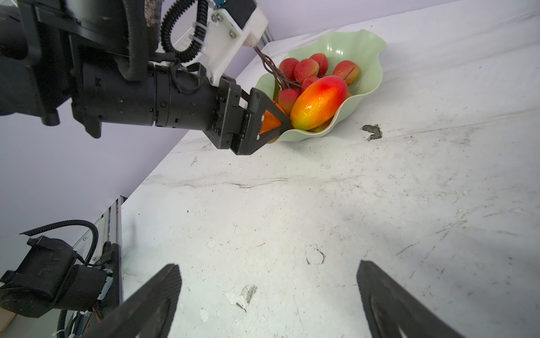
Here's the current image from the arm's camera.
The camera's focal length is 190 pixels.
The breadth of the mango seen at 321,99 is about 46 mm.
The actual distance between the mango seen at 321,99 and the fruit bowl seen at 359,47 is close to 134 mm.
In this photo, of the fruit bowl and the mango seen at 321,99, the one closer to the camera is the mango.
